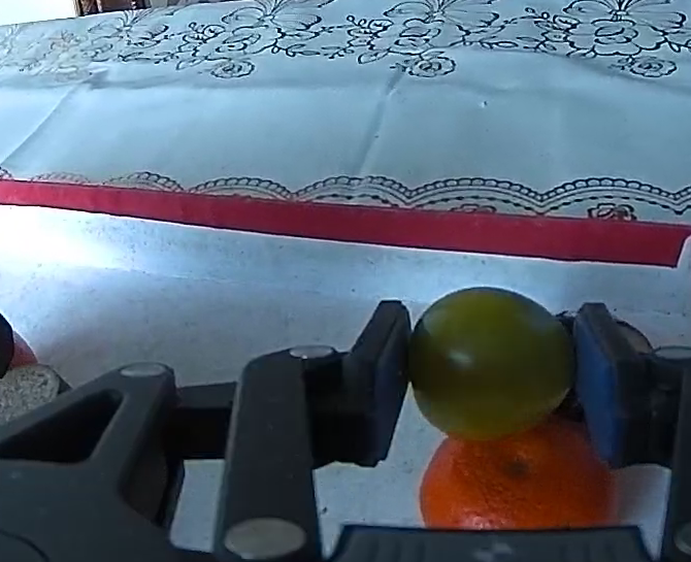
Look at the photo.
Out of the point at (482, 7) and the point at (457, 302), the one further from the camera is the point at (482, 7).
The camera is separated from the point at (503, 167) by 12.6 inches.
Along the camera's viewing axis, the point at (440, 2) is 19.5 inches out.
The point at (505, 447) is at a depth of 6.6 inches.
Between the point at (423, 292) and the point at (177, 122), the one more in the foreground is the point at (423, 292).
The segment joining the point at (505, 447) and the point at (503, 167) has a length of 7.0 inches.
